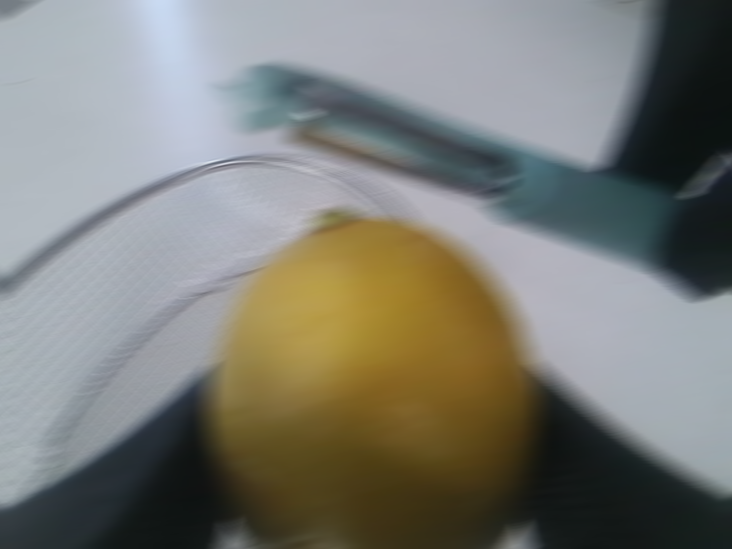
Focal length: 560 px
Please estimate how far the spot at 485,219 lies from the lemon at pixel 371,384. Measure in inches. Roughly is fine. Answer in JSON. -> {"answer_in": 14}
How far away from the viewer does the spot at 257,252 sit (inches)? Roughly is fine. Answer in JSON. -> {"answer_in": 14}
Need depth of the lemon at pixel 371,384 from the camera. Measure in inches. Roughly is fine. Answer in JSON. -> {"answer_in": 3}
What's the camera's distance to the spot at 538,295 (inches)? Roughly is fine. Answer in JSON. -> {"answer_in": 15}
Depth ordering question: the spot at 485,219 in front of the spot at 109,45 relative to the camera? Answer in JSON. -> {"answer": true}
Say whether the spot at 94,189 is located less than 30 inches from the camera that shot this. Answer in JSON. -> {"answer": true}
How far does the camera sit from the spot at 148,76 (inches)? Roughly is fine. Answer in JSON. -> {"answer_in": 19}
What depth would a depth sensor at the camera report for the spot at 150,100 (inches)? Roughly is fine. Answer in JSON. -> {"answer_in": 18}
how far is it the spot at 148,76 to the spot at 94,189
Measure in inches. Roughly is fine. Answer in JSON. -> {"answer_in": 5}
